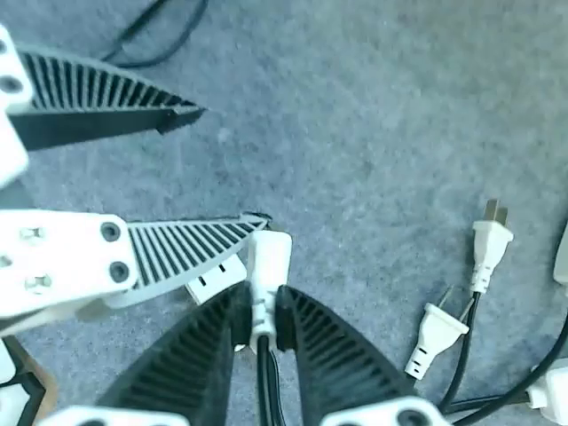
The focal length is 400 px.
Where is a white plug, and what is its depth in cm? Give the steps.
Location: (493, 237)
Edges: (491, 276), (494, 199)
Span in the image = √((494 - 491)² + (276 - 199)²) = 77 px
Physical span ≈ 4.6 cm
Depth = focal length × physical span / span in the image = 400 × 4.6 / 77 = 23.9 cm
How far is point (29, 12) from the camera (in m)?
0.252
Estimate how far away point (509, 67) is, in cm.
26.3
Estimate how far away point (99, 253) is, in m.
0.109
